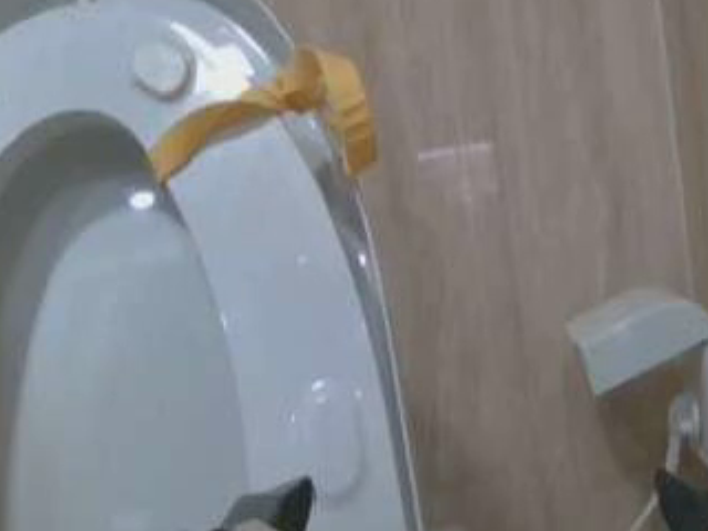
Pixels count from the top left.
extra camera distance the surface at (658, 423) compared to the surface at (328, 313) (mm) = 256
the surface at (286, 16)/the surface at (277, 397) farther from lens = surface at (286, 16)
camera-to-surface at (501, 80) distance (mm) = 704
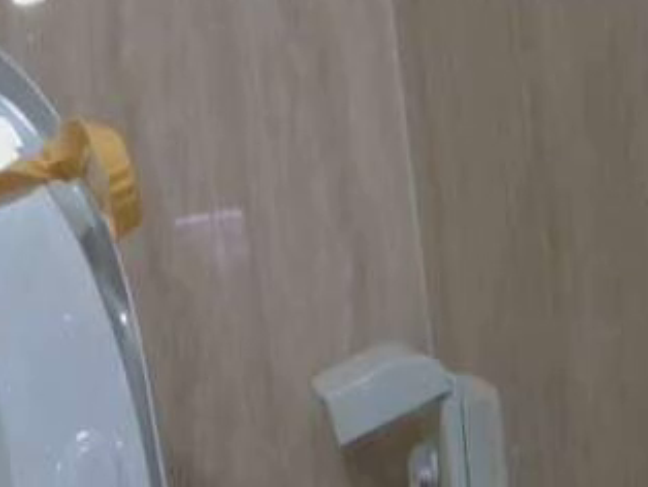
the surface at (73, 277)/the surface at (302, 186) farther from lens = surface at (302, 186)
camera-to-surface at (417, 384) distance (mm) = 594
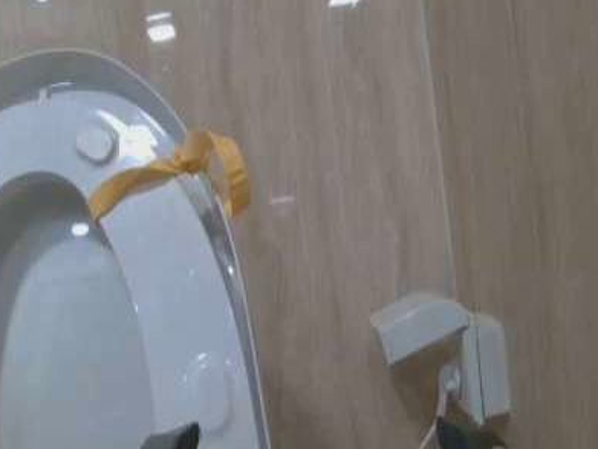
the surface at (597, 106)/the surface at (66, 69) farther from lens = surface at (66, 69)
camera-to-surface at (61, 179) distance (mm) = 456
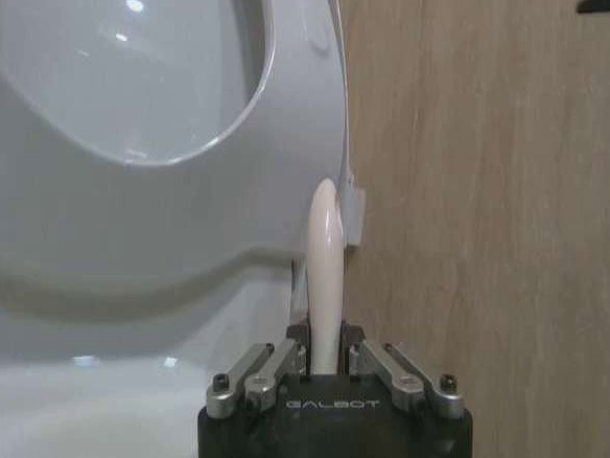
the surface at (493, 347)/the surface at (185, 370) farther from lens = surface at (493, 347)
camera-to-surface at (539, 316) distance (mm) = 427
